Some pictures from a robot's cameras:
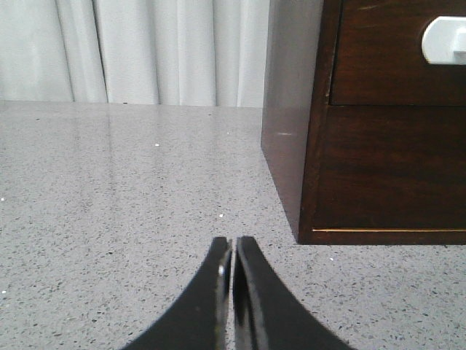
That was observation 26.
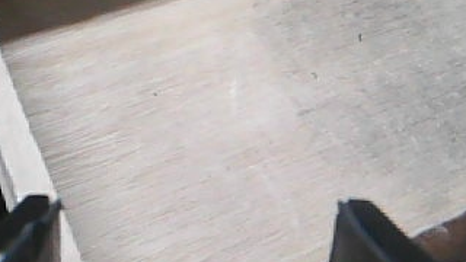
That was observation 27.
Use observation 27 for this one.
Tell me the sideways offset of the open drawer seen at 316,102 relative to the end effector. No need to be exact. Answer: Right by 2 inches
